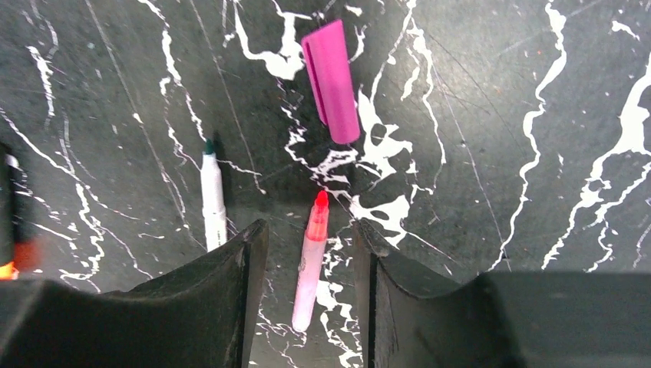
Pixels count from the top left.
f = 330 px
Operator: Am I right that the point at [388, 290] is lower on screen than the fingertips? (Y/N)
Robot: Y
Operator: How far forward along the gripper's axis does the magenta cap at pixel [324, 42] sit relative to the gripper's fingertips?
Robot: approximately 2 centimeters
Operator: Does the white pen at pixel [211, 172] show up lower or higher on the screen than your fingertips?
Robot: higher
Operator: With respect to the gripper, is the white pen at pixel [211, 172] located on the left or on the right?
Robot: left
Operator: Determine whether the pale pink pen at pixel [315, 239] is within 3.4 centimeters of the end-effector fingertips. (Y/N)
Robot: Y
